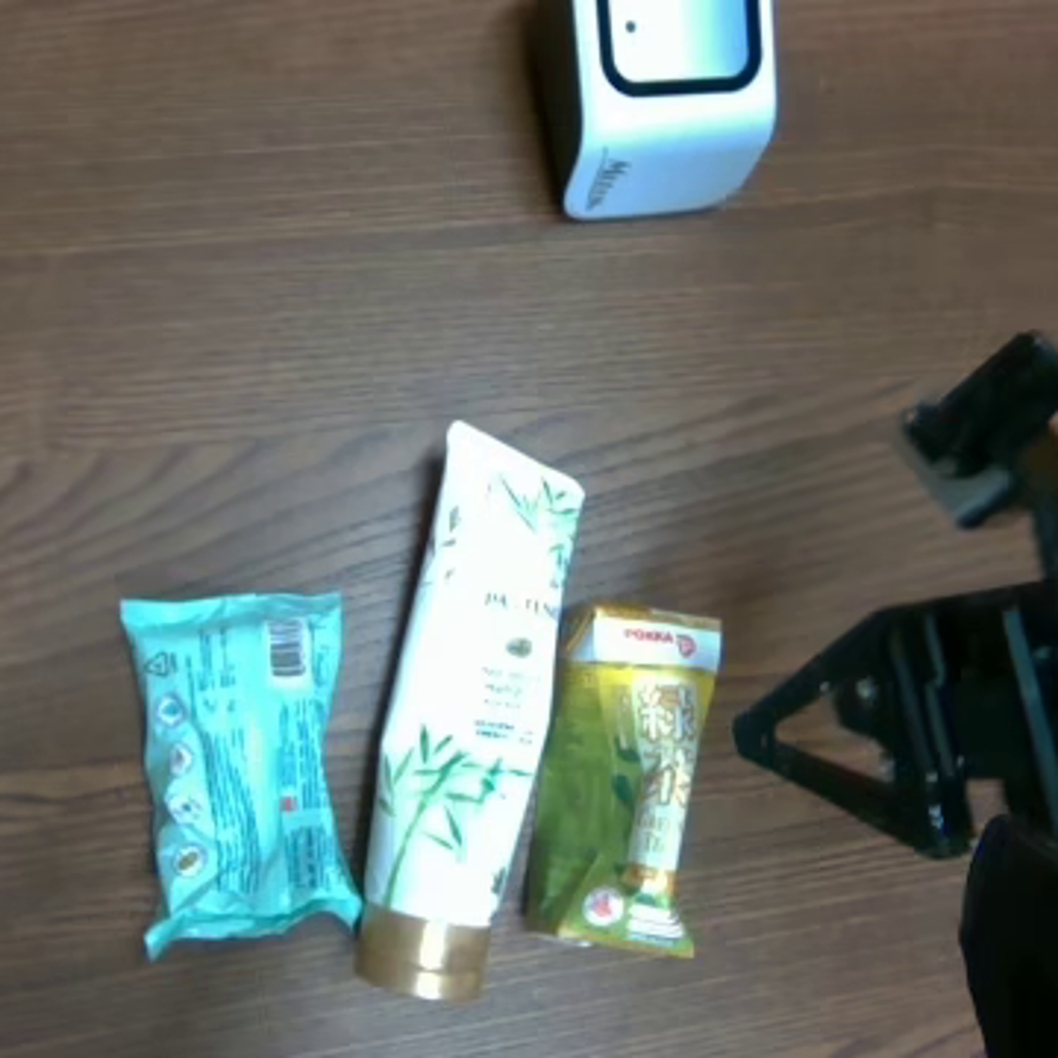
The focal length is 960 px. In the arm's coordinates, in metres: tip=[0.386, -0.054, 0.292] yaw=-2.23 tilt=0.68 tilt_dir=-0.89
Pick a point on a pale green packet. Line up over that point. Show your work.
Pale green packet: at (239, 656)
Where the gripper would land: (312, 769)
Gap right in the picture ~ -0.029 m
Gap up in the picture ~ 0.041 m
Picture right, in the arm's axes = (cos(yaw), sin(yaw)) = (cos(-2.23), sin(-2.23)) = (-0.612, -0.790)
Picture up, in the arm's axes = (-sin(yaw), cos(yaw)) = (0.790, -0.612)
Move = gap right * picture right + gap up * picture up = -0.029 * (-0.612, -0.790) + 0.041 * (0.790, -0.612) = (0.050, -0.002) m
New position = tip + move = (0.386, -0.054) + (0.050, -0.002) = (0.436, -0.056) m
Distance to move = sqrt(0.050**2 + (-0.002)**2) = 0.050 m
Lined up before the move (within 0.02 m)? 0.050 >= 0.02, so no
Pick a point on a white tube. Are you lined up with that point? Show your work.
White tube: at (474, 689)
Where the gripper would land: (312, 769)
Gap right in the picture ~ 0.061 m
Gap up in the picture ~ 0.029 m
Picture right, in the arm's axes = (cos(yaw), sin(yaw)) = (cos(-2.23), sin(-2.23)) = (-0.612, -0.790)
Picture up, in the arm's axes = (-sin(yaw), cos(yaw)) = (0.790, -0.612)
Move = gap right * picture right + gap up * picture up = 0.061 * (-0.612, -0.790) + 0.029 * (0.790, -0.612) = (-0.014, -0.066) m
New position = tip + move = (0.386, -0.054) + (-0.014, -0.066) = (0.372, -0.120) m
Distance to move = sqrt((-0.014)**2 + (-0.066)**2) = 0.067 m
Lined up (within 0.02 m)? 0.067 >= 0.02, so no
